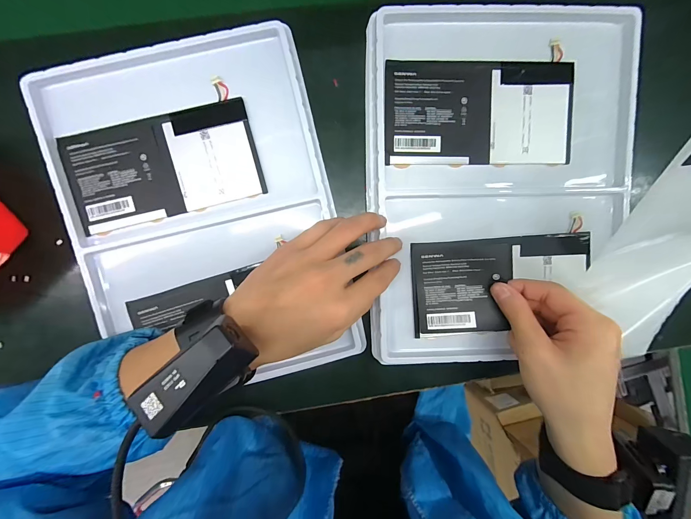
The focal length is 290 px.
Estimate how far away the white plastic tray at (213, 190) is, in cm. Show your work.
Edges: (104, 56), (170, 327)
Physical span ≈ 26.7 cm
Apparent span = √((170 − 104)² + (327 − 56)²) = 279 px
Distance from the camera = focal length × physical span / apparent span = 290 × 26.7 / 279 = 27.8 cm
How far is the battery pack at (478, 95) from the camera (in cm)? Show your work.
Edges: (385, 100), (573, 100)
Physical span ≈ 17.4 cm
Apparent span = 573 − 385 = 188 px
Distance from the camera = focal length × physical span / apparent span = 290 × 17.4 / 188 = 26.8 cm
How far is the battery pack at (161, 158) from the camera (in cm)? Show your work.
Edges: (70, 189), (255, 144)
Physical span ≈ 17.8 cm
Apparent span = √((255 − 70)² + (189 − 144)²) = 190 px
Distance from the camera = focal length × physical span / apparent span = 290 × 17.8 / 190 = 27.2 cm
